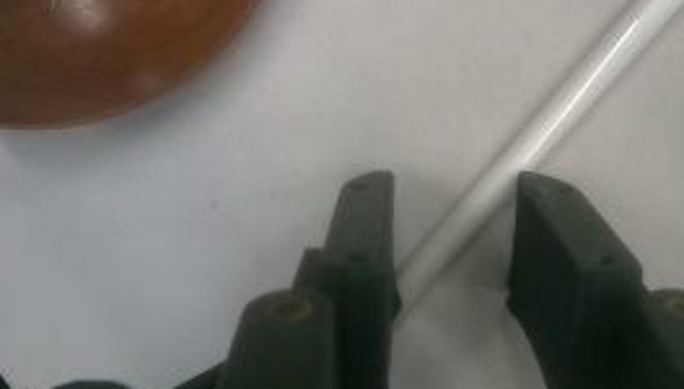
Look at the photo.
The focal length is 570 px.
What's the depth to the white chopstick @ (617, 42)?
10.4 cm.
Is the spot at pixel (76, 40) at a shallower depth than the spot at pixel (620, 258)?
No.
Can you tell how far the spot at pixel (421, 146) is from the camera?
10.9 cm.
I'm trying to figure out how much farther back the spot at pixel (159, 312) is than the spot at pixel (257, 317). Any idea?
5.2 cm.
